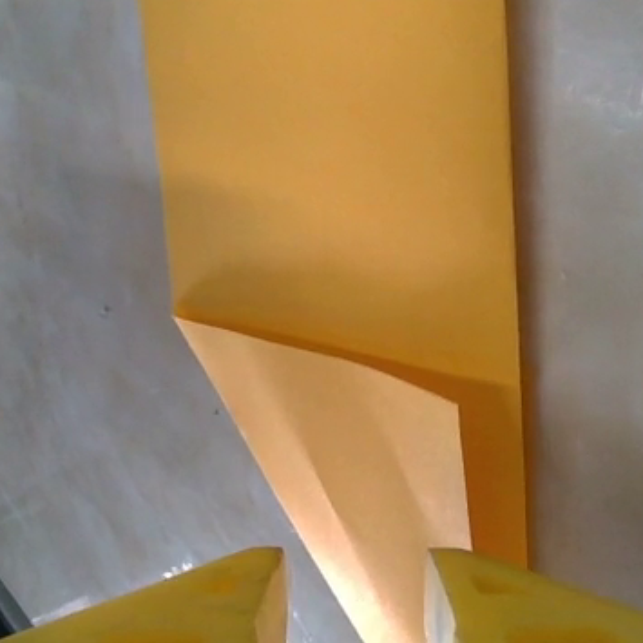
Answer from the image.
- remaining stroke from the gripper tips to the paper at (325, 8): 6.3 cm
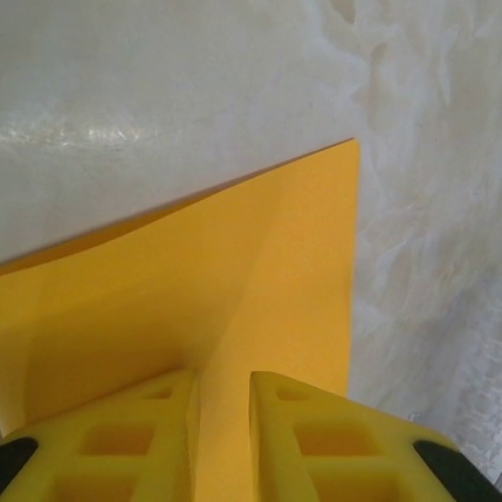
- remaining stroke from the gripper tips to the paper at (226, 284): 1.1 cm
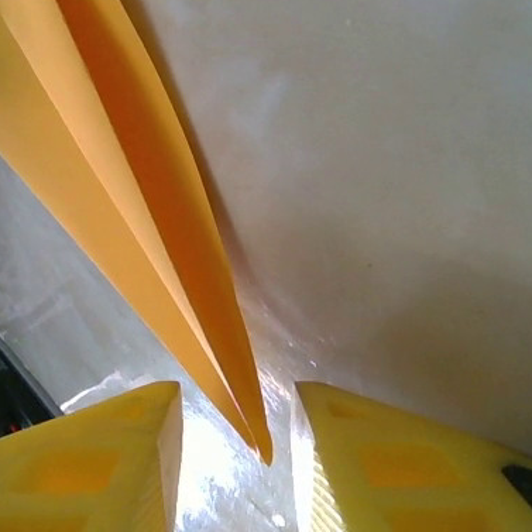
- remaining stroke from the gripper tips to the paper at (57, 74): 4.1 cm
